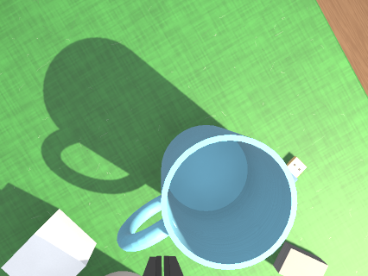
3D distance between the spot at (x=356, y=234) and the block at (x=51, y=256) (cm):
23.6
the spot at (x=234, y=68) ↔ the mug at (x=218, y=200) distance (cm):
10.5
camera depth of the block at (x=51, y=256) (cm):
24.1
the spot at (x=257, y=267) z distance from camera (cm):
29.3
